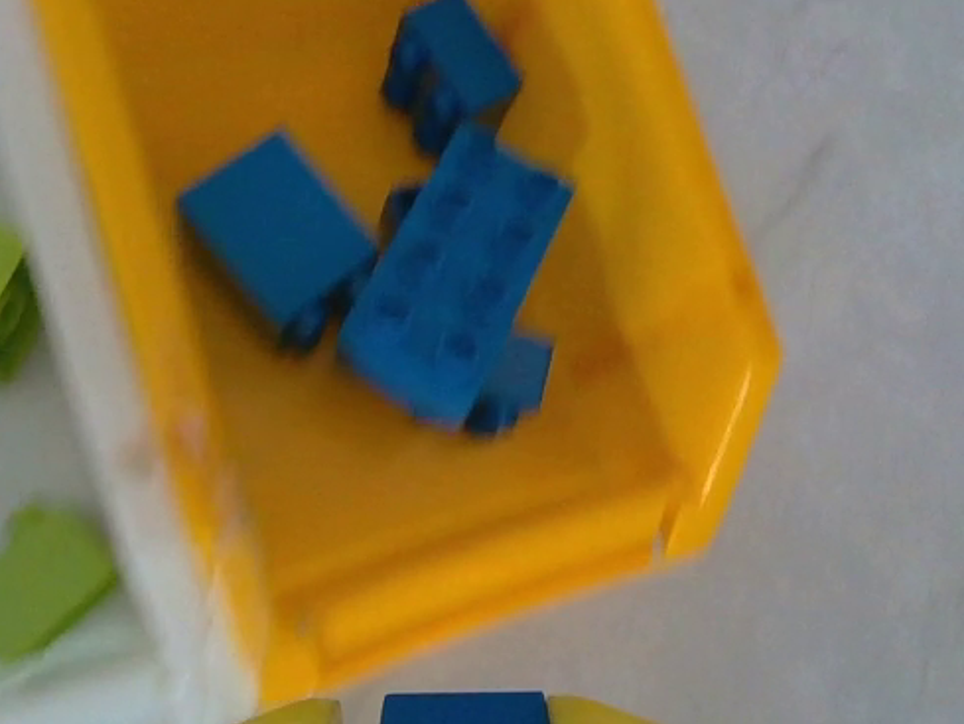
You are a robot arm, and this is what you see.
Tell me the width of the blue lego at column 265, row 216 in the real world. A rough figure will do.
About 4 cm.
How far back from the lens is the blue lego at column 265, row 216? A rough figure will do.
I'd say 18 cm.
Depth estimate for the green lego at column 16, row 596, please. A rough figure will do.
I'd say 16 cm.
